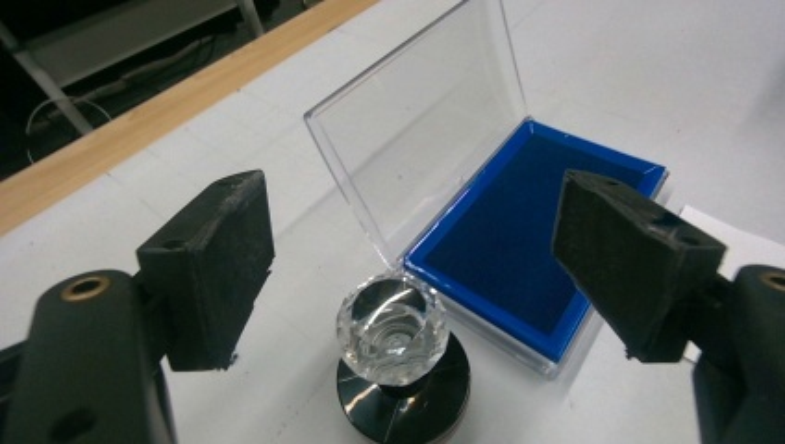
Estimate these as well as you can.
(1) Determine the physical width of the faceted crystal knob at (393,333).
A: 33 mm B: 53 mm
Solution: A
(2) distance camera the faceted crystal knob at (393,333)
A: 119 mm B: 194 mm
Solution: A
